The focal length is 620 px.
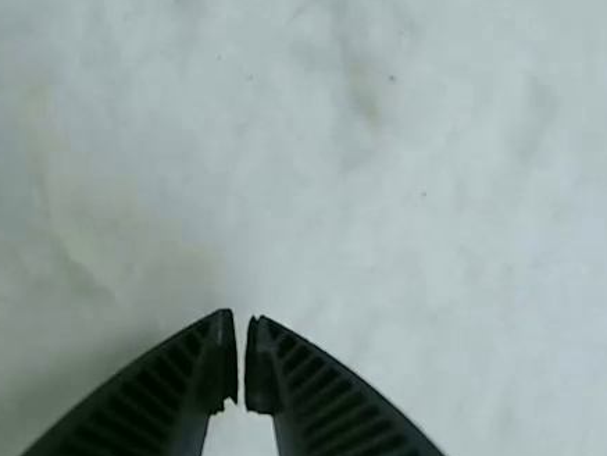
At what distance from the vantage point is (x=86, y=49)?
0.15m

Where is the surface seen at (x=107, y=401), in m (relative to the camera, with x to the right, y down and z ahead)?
(-0.033, 0.029, 0.103)

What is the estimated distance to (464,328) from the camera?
0.17 m

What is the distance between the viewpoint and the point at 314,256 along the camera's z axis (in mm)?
160

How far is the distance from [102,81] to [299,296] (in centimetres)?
7.0

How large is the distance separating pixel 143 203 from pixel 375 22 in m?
0.08

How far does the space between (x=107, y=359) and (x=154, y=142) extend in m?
0.05

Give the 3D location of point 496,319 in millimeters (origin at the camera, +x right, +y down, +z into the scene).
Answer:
(54, 26, 176)

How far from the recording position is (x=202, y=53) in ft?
0.51

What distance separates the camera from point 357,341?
0.16 metres

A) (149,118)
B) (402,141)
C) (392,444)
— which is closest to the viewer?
(392,444)

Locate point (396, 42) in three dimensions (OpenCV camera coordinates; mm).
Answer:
(25, -49, 171)

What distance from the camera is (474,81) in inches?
6.99

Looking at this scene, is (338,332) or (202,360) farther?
(338,332)

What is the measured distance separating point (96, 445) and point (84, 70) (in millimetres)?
89

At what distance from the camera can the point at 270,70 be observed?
0.522ft

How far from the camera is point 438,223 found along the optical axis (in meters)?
0.17

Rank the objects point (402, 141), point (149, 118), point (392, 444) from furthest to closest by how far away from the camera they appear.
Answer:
point (402, 141) > point (149, 118) > point (392, 444)

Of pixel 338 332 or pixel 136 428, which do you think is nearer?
pixel 136 428

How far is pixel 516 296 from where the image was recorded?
178 millimetres

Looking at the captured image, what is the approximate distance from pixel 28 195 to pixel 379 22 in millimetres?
99

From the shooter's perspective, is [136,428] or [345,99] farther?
[345,99]

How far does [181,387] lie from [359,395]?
32 millimetres
